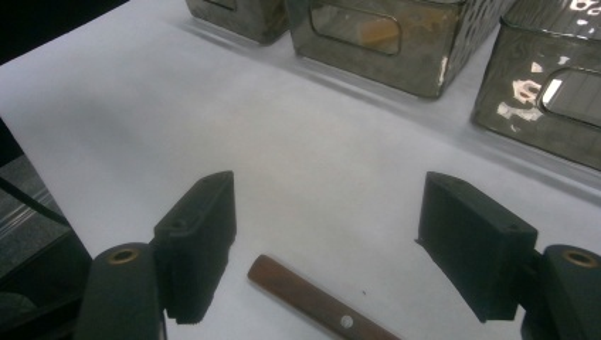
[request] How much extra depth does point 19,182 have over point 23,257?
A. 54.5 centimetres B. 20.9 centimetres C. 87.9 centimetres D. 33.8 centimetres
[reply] B.
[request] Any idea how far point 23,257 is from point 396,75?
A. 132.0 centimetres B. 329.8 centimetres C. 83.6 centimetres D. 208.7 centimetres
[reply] A.
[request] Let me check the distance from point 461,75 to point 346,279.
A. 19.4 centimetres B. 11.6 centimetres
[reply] A.
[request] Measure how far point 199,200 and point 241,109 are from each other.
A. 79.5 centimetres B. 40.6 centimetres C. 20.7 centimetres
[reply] C.
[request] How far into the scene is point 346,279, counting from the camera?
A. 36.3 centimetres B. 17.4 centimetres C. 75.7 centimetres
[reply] B.
